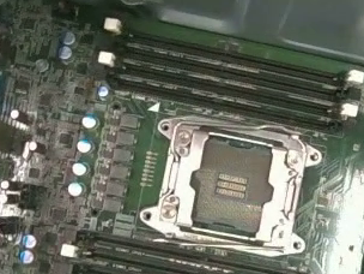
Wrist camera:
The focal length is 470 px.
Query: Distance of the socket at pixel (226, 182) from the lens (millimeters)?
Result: approximately 294 millimeters
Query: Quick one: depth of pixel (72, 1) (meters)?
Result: approximately 0.315 meters
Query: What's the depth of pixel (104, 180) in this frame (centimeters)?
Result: approximately 29.9 centimeters
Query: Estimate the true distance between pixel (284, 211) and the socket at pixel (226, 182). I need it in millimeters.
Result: approximately 41 millimeters
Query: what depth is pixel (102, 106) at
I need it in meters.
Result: approximately 0.307 meters
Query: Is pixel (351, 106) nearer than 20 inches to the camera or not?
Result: yep
